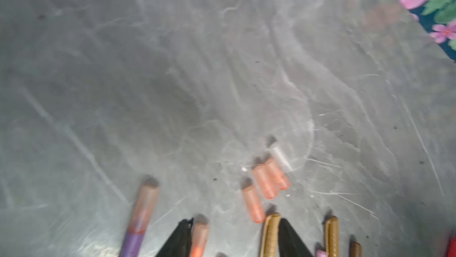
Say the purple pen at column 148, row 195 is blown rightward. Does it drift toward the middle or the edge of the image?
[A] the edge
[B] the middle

[B]

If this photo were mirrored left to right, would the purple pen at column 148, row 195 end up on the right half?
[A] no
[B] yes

[B]

